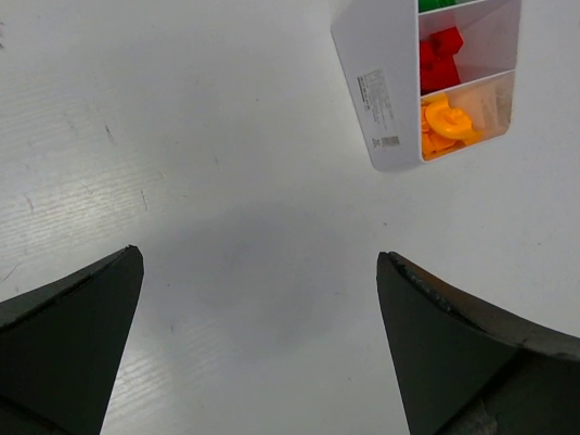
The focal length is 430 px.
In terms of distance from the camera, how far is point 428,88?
352mm

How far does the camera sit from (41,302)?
0.303 feet

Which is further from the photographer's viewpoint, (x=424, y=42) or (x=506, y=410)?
(x=424, y=42)

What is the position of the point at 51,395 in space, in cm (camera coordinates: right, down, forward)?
(-5.2, 3.9, 9.1)

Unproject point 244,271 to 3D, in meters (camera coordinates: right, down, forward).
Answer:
(-0.038, 0.045, 0.353)

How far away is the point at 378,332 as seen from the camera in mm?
392

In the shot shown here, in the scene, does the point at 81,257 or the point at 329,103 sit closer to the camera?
the point at 81,257

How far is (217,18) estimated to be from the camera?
0.347 meters

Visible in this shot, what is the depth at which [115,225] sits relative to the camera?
321mm

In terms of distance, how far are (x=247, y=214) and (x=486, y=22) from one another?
9.67 inches

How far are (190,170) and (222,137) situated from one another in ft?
0.128

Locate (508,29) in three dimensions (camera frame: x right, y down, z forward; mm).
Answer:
(166, -142, 321)

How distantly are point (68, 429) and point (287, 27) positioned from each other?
34.8 centimetres

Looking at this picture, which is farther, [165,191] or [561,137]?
[561,137]

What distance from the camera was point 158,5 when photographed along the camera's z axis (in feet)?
1.089

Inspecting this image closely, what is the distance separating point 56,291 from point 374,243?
1.052 ft

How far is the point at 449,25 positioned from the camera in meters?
0.330

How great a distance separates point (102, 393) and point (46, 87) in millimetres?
272

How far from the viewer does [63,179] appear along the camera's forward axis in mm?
310

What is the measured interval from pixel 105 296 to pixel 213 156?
0.785ft

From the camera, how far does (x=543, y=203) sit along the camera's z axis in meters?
0.455

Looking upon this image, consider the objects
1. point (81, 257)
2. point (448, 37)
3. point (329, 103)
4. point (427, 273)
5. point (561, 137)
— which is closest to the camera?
point (427, 273)

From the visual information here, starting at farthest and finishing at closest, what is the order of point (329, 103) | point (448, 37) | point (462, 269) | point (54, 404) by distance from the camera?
point (462, 269) > point (329, 103) > point (448, 37) > point (54, 404)
